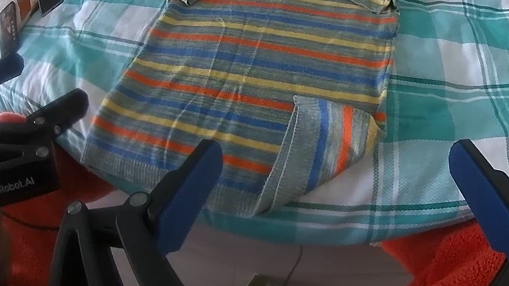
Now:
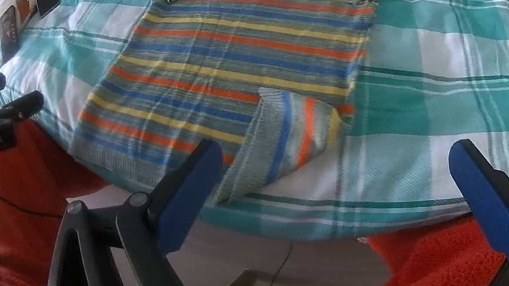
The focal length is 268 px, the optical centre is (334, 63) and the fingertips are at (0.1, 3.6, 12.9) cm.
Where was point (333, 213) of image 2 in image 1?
[369, 217]
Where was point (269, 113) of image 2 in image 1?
[305, 121]
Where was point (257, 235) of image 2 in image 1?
[289, 243]
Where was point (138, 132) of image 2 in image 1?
[162, 141]
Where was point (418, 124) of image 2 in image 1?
[443, 130]
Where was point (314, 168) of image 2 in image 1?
[351, 174]
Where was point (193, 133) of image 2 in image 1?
[225, 143]
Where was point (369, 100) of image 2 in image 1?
[399, 108]
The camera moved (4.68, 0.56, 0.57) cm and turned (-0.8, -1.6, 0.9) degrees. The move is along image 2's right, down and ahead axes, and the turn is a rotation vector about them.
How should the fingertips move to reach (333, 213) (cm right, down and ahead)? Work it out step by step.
In image 1: (369, 217)
Lens distortion: too large to triangulate
Estimated depth ≈ 23.7 cm
Right of the camera ≈ 0.0 cm
Down from the camera ≈ 15.1 cm
From the fingertips = (right, down, depth) − fingertips = (0.0, 15.1, 23.7) − (0.1, 3.6, 12.9) = (-0.1, 11.5, 10.8) cm
Would the fingertips close on that exact spot? no
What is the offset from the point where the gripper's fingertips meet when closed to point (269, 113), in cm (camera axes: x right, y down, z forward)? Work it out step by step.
In image 1: (305, 121)
Lens distortion: small
Corrected for the turn = (305, 121) rotated by (0.8, 1.6, -0.9) degrees = (314, 117)
Disparity in x = 314 − 269 = 45 px
Pixels from centre = 314 − 334 = -20 px
Depth = (focal length × move right − pixels from centre × move ahead) ÷ disparity = (268 × 4.68 − (-20) × 0.57) ÷ 45 = (1254.24 − (-11.4)) ÷ 45 = 1265.64 ÷ 45 = 28.1 cm
Right of the camera ≈ -7.0 cm
Down from the camera ≈ 5.4 cm
From the fingertips = (right, down, depth) − fingertips = (-7.0, 5.4, 28.1) − (0.1, 3.6, 12.9) = (-7.1, 1.8, 15.2) cm
Would the fingertips close on that exact spot? no
